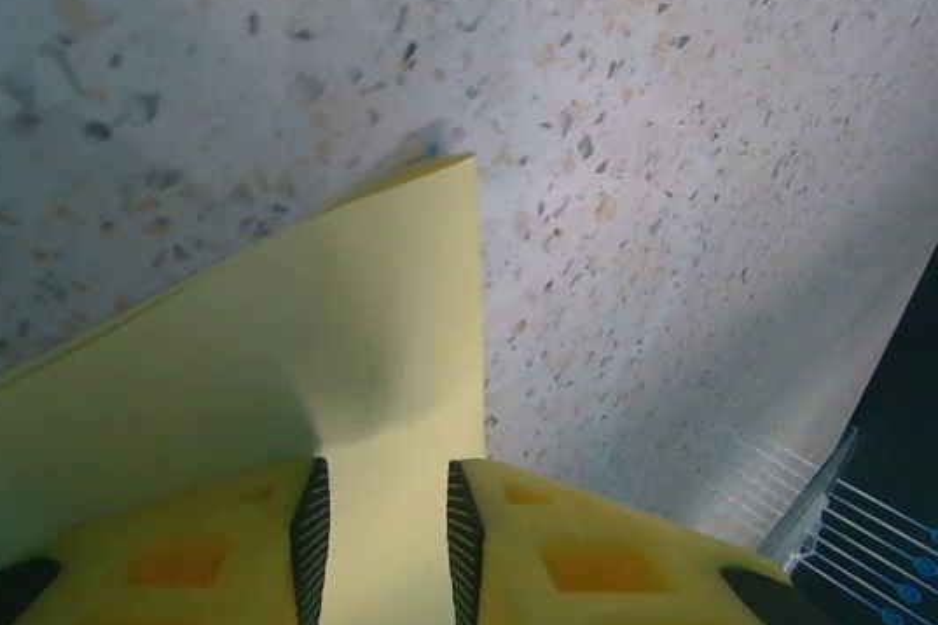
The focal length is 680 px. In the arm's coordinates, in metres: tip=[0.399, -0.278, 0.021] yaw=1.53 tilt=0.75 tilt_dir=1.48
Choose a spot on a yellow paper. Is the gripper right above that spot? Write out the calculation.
Yellow paper: at (327, 343)
Spot straight below the gripper: (354, 458)
Gap right in the image ≈ -0.004 m
Gap up in the image ≈ 0.023 m
Image right, in the arm's axes = (cos(yaw), sin(yaw)) = (cos(1.53), sin(1.53)) = (0.041, 0.999)
Image up, in the arm's axes = (-sin(yaw), cos(yaw)) = (-0.999, 0.041)
Move = gap right × image right + gap up × image up = -0.004 × (0.041, 0.999) + 0.023 × (-0.999, 0.041) = (-0.023, -0.003) m
Goal = tip + move = (0.399, -0.278) + (-0.023, -0.003) = (0.376, -0.281) m
Length of the move = √((-0.023)² + (-0.003)²) = 0.023 m
Lined up (within 0.02 m)? 0.023 ≥ 0.02, so no
